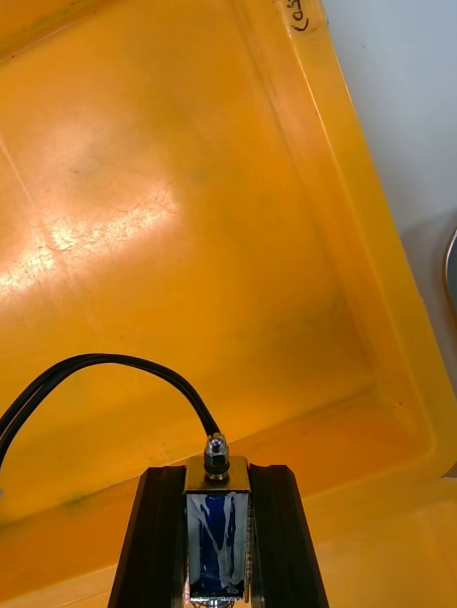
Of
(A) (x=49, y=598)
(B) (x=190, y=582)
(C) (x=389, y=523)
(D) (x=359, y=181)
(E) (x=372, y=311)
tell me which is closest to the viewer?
(B) (x=190, y=582)

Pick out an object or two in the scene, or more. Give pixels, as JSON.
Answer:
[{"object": "black cable", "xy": [116, 360]}]

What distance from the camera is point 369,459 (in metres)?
0.212

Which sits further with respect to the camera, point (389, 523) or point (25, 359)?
point (389, 523)

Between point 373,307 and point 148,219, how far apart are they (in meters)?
0.135

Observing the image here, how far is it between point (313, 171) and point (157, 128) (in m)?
0.092

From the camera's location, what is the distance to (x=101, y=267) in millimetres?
241

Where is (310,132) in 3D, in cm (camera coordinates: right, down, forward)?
(3.6, -7.5, 17.1)

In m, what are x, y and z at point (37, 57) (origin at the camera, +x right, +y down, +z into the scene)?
(-0.106, -0.136, 0.211)

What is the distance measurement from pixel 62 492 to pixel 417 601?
277 mm

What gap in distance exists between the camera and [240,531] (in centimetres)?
9.1

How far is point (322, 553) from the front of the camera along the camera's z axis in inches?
11.63

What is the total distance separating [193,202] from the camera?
0.231 metres

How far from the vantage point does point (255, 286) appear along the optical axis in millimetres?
244

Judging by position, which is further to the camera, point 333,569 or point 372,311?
point 333,569

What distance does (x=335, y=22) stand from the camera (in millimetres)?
208

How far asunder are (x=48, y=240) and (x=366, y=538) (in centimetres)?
30.1

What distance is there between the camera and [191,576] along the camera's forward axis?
0.300ft
